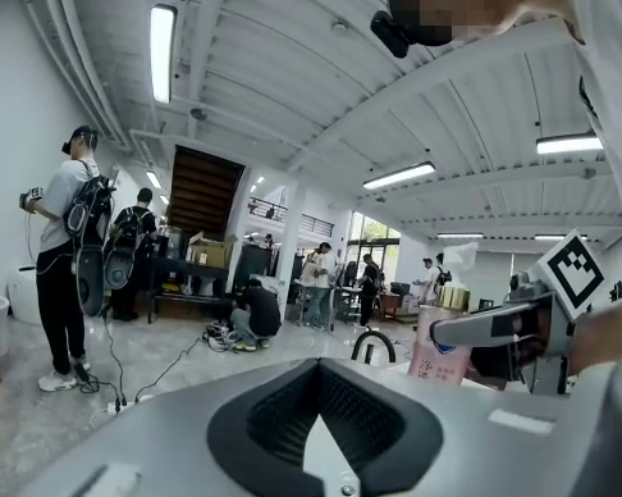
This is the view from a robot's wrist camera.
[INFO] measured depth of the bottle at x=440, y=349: 16 centimetres
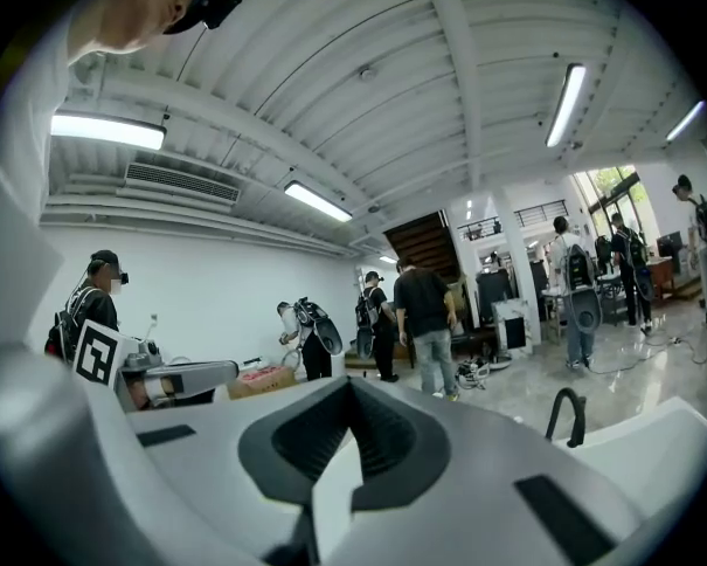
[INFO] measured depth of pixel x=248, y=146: 140 centimetres
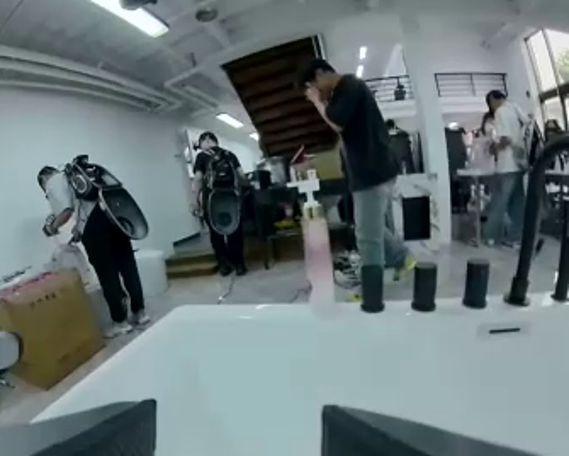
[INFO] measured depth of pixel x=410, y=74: 278 centimetres
